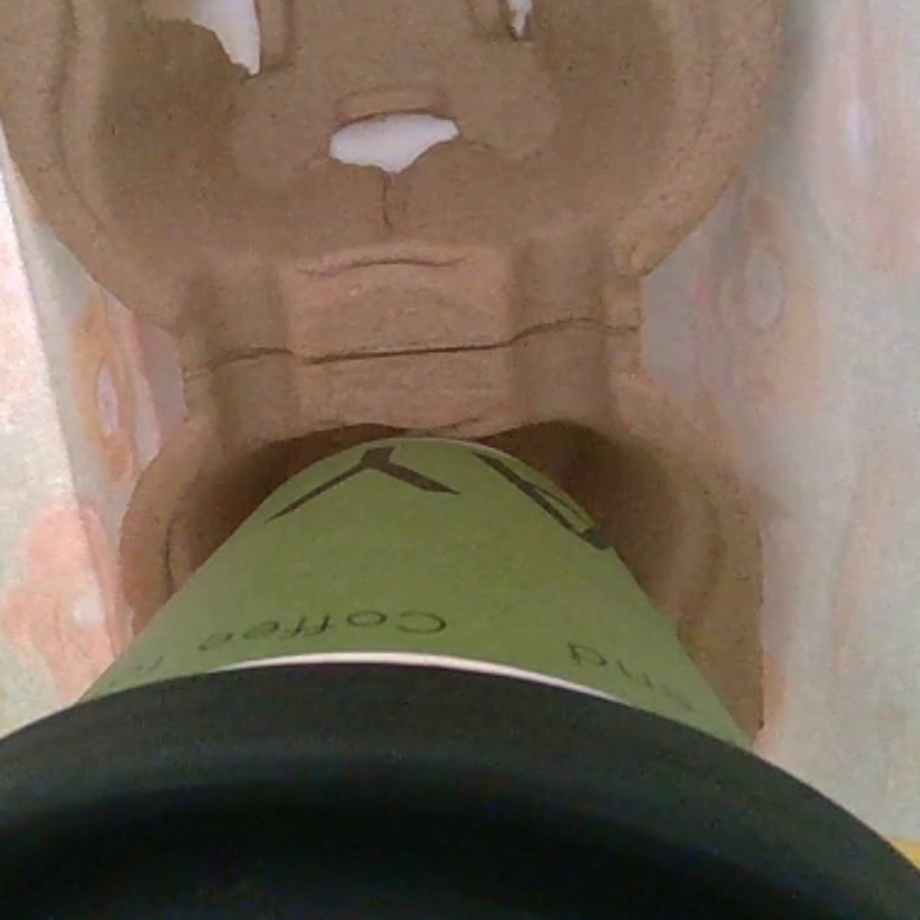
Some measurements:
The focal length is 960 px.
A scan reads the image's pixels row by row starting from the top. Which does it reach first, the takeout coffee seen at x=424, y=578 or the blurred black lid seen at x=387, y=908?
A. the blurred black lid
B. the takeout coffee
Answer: B
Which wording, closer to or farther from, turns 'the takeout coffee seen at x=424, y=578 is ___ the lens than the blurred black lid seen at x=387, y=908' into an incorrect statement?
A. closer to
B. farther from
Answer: A
